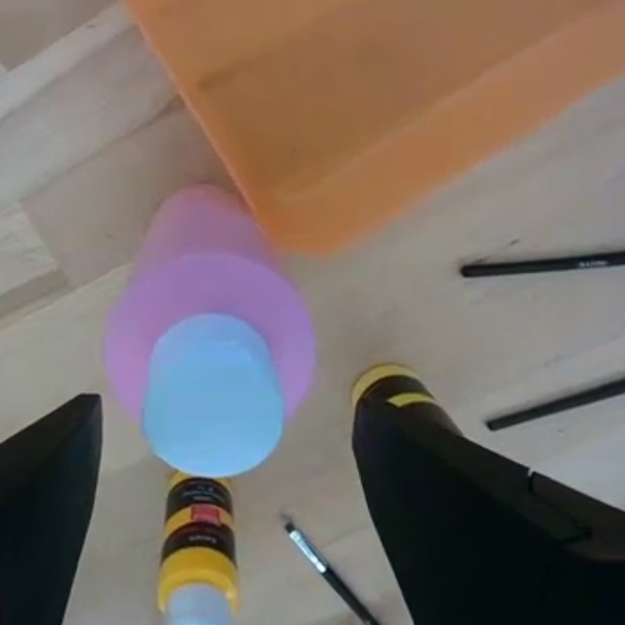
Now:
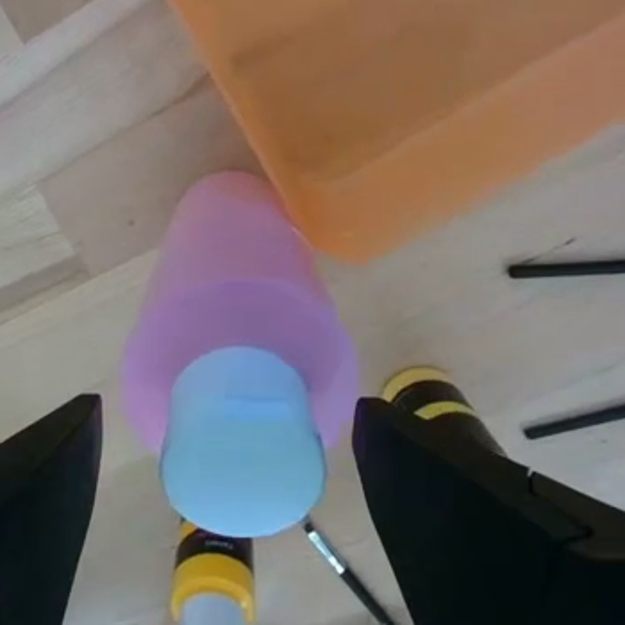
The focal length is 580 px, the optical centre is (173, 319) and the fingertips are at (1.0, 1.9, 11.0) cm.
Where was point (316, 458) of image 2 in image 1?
[278, 412]
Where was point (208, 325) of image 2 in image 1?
[182, 298]
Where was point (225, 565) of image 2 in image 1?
[209, 557]
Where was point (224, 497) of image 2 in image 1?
[199, 440]
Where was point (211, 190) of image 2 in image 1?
[184, 200]
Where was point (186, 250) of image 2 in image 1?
[161, 243]
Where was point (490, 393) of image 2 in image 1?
[451, 387]
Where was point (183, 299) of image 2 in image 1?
[158, 276]
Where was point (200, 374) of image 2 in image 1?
[176, 335]
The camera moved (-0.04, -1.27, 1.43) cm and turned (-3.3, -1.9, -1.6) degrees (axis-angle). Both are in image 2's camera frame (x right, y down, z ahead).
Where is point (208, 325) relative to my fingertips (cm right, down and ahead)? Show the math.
Same point in image 1: (182, 298)
Lens distortion: small
With the camera's turn undone = (182, 298) rotated by (3.3, 1.9, 1.6) degrees = (202, 265)
Shift in y = 265 - 325 = -60 px
Pixels from centre = 265 - 319 = -54 px
Depth = (focal length * move down - pixels from centre * move ahead) / shift = (580 * (-1.27) - (-54) * 1.43) / (-60) = (-736.6 - (-77.22)) / (-60) = -659.38 / (-60) = 11.0 cm
Right of the camera = (x - centre x) * depth / focal length = (208 - 173) * 11.0 / 580 = 0.7 cm
Down from the camera = (y - centre y) * depth / focal length = (325 - 319) * 11.0 / 580 = 0.1 cm
Offset = (right, down, depth) - fingertips = (0.7, 0.1, 11.0) - (1.0, 1.9, 11.0) = (-0.3, -1.8, 0.0) cm
Is that point where the fingertips would close? maybe
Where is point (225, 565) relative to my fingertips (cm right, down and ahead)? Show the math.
Same point in image 1: (209, 557)
Lens distortion: small
With the camera's turn undone = (209, 557) rotated by (3.3, 1.9, 1.6) degrees = (221, 520)
Shift in y = 520 - 565 = -45 px
Pixels from centre = 520 - 319 = 201 px
Depth = (focal length * move down - pixels from centre * move ahead) / shift = (580 * (-1.27) - 201 * 1.43) / (-45) = (-736.6 - 287.43) / (-45) = -1024.03 / (-45) = 22.8 cm
Right of the camera = (x - centre x) * depth / focal length = (225 - 173) * 22.8 / 580 = 2.0 cm
Down from the camera = (y - centre y) * depth / focal length = (565 - 319) * 22.8 / 580 = 9.7 cm
Offset = (right, down, depth) - fingertips = (2.0, 9.7, 22.8) - (1.0, 1.9, 11.0) = (1.0, 7.8, 11.8) cm
Is that point where the fingertips would close? no
